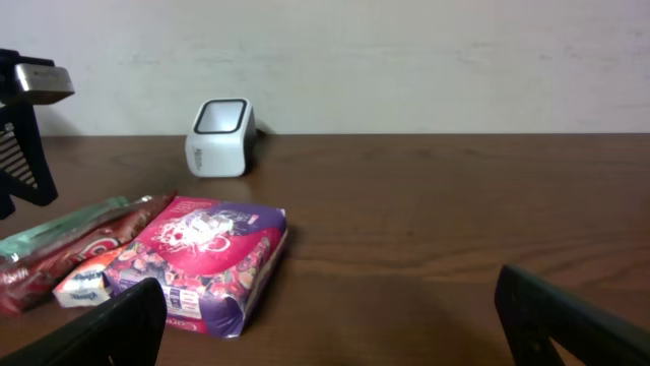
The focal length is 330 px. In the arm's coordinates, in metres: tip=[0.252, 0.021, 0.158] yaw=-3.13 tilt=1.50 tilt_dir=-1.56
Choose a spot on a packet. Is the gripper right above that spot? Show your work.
Packet: pixel (208, 247)
Going straight down, the gripper lands: below the image
Offset right in the image ≈ -0.100 m
Offset up in the image ≈ 0.147 m
Image right, in the arm's axes = (cos(yaw), sin(yaw)) = (cos(-3.13), sin(-3.13)) = (-1.000, -0.012)
Image up, in the arm's axes = (-sin(yaw), cos(yaw)) = (0.012, -1.000)
Move = offset right * image right + offset up * image up = -0.100 * (-1.000, -0.012) + 0.147 * (0.012, -1.000) = (0.102, -0.146) m
New position = tip + move = (0.252, 0.021) + (0.102, -0.146) = (0.354, -0.125) m
Length of the move = sqrt(0.102^2 + (-0.146)^2) = 0.178 m
Lined up (within 0.02 m)? 0.178 >= 0.02, so no
